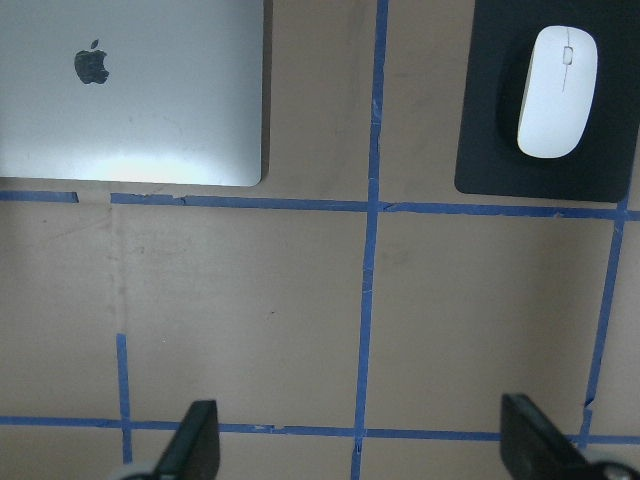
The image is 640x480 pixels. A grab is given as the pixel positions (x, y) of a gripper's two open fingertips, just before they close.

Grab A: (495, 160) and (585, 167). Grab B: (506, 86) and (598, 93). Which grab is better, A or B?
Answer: B

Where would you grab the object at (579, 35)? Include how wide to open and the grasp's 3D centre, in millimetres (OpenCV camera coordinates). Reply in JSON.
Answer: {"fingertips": [[508, 88], [594, 99]], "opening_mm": 80, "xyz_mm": [202, -128, 414]}

